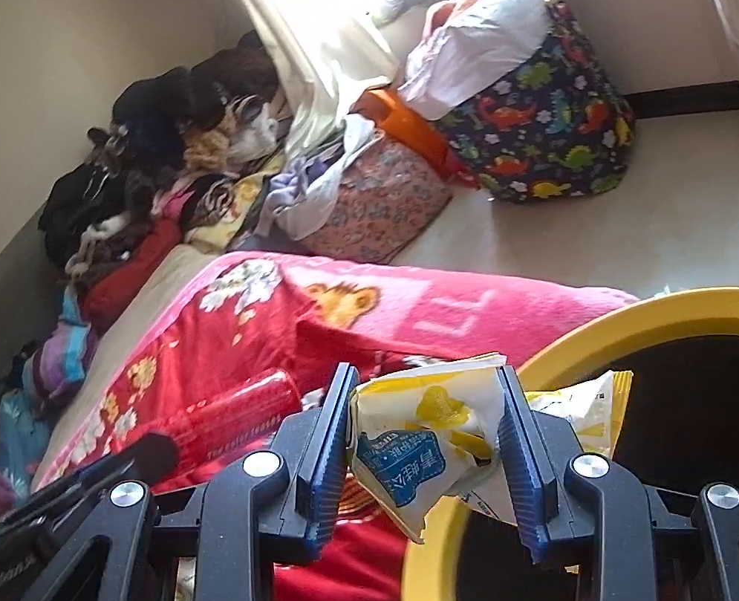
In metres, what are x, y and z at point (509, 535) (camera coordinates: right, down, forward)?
(0.081, 0.146, 0.243)

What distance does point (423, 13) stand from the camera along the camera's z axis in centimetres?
142.2

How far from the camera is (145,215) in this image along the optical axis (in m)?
1.698

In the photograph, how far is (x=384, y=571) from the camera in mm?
253

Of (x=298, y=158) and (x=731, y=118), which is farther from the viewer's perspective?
(x=298, y=158)

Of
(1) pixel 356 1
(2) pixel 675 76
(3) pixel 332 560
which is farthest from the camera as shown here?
(1) pixel 356 1

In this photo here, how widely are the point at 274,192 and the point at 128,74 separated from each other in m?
1.493

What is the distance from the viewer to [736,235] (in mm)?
745

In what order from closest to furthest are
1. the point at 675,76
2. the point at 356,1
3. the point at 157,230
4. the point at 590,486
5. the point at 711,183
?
the point at 590,486 → the point at 711,183 → the point at 675,76 → the point at 356,1 → the point at 157,230

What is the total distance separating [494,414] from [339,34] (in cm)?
184.5

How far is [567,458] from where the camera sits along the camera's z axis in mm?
81

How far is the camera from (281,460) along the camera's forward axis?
84mm

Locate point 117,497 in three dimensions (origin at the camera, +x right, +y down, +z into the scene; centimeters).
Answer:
(-4.8, 3.7, 7.1)

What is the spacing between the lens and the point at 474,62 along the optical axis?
950 millimetres

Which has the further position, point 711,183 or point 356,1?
point 356,1

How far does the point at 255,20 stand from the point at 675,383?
2.015m

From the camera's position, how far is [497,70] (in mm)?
941

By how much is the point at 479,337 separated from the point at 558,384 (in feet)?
0.330

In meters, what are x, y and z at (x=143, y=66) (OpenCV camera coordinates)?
(-1.354, -1.302, 2.155)

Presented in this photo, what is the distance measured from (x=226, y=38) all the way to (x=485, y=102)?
1.835 meters

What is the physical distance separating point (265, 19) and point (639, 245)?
1.581m

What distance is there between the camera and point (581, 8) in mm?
1022

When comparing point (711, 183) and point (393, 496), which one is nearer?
point (393, 496)
